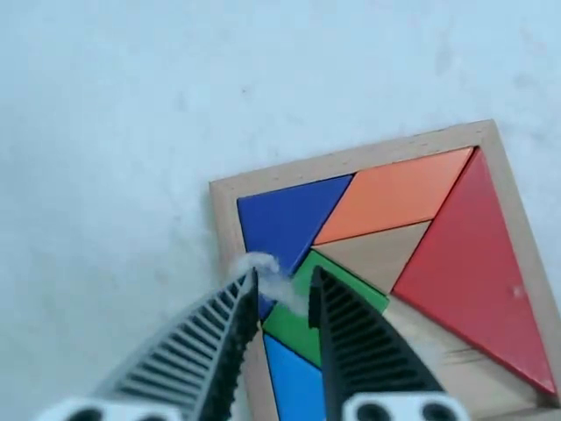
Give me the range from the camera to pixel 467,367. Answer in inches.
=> 5.6 in
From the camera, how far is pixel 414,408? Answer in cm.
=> 7.5 cm
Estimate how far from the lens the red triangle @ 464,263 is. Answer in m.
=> 0.141 m
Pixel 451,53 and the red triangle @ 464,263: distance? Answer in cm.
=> 8.2 cm
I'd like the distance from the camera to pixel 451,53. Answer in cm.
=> 15.7 cm
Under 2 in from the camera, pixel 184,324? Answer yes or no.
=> No
